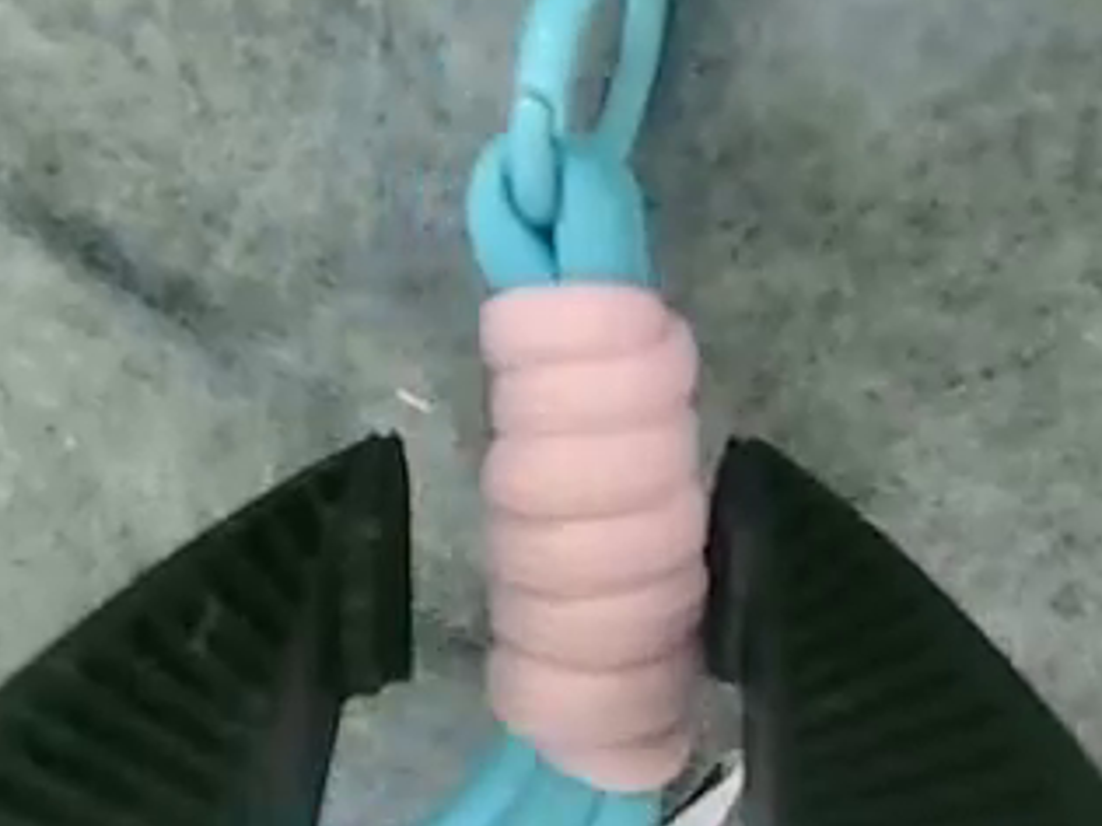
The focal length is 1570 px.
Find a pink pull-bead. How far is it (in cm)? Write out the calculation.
Position in the image: (596, 516)
Endpoints: (590, 285), (600, 785)
Size in the image = sqrt((600 - 590)^2 + (785 - 285)^2) = 500 px
Physical size ≈ 3.9 cm
Distance = focal length * physical size / size in the image = 1570 * 3.9 / 500 = 12.2 cm
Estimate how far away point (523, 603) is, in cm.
11.9
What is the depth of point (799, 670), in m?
0.103
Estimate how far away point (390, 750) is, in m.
0.153
